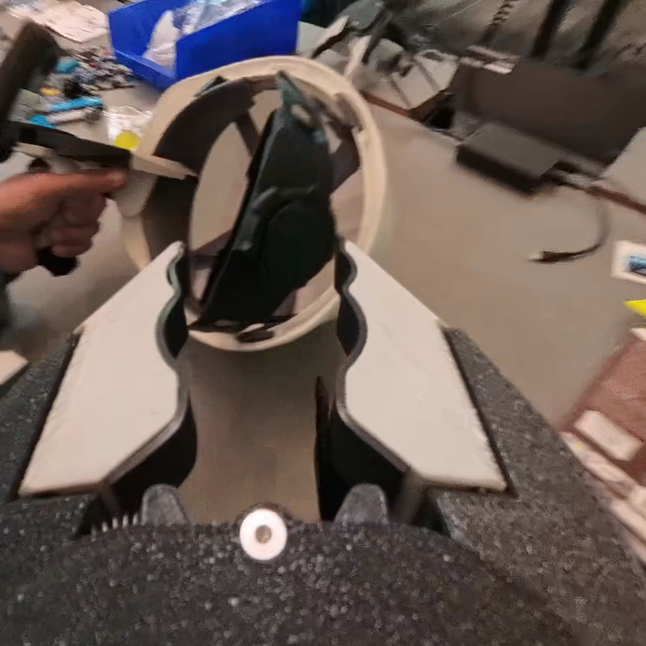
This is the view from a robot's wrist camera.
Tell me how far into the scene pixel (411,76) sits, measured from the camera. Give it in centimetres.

Approximately 64.6 cm

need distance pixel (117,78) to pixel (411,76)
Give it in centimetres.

Approximately 52.7 cm

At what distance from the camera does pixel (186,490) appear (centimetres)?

Approximately 29.9 cm

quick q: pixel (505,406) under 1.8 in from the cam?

No

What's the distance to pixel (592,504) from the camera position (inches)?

Approximately 2.7 in

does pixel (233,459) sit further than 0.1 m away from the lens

Yes

